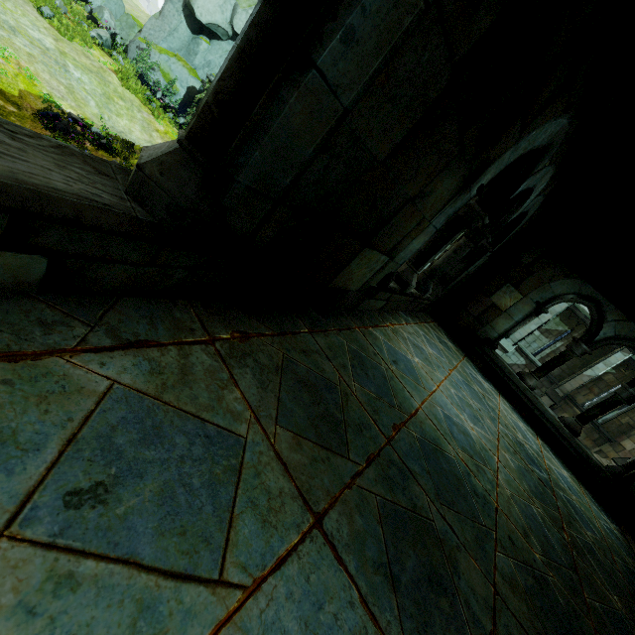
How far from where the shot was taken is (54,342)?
973 millimetres

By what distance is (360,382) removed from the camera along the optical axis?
2230 mm

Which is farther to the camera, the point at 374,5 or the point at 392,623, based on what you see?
the point at 392,623

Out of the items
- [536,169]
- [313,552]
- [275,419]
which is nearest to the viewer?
[313,552]

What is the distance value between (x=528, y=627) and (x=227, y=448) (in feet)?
6.11

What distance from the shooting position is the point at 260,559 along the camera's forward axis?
37.6 inches

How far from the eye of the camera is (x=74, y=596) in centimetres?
65

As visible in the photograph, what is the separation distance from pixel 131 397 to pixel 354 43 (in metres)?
1.33

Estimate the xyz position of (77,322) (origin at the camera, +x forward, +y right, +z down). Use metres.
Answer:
(1.07, -0.81, 0.02)

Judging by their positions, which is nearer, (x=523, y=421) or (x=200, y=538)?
(x=200, y=538)

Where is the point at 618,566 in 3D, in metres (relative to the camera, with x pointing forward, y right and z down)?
(3.50, 3.32, 2.74)

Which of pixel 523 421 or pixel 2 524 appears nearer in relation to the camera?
pixel 2 524

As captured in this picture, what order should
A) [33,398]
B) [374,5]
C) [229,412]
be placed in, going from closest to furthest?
[33,398] < [374,5] < [229,412]

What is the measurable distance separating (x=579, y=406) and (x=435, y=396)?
66.1 feet

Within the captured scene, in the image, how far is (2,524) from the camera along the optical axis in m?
0.65

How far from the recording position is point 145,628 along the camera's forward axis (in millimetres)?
691

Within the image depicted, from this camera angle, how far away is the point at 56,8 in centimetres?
1650

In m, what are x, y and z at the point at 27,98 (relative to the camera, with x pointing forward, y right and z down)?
(11.25, -10.28, -7.75)

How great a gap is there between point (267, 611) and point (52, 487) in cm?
65

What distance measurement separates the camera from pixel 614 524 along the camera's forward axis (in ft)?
16.1

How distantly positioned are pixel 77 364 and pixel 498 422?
15.5ft

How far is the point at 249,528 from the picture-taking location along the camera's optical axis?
996 millimetres

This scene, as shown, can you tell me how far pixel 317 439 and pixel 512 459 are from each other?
309 cm
